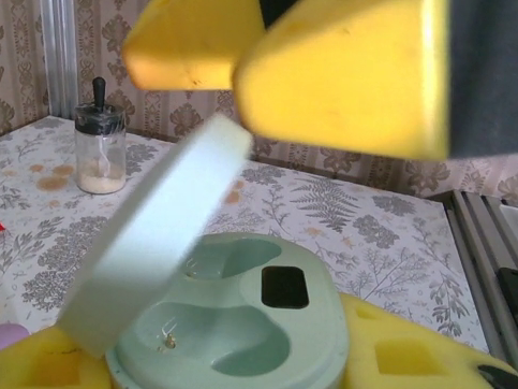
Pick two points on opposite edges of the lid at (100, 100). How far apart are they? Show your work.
Actual span ~ 7.0 cm
Edge pixels: (100, 77), (100, 134)
Apparent span = 134 - 77 = 57 px
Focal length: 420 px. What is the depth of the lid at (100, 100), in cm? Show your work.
Distance = focal length * actual span / apparent span = 420 * 7.0 / 57 = 51.6 cm
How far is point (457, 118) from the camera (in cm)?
7.5
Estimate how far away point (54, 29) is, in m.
0.755
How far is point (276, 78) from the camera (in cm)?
7.5
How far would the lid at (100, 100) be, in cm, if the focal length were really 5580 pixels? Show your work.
Distance = focal length * actual span / apparent span = 5580 * 7.0 / 57 = 685.3 cm
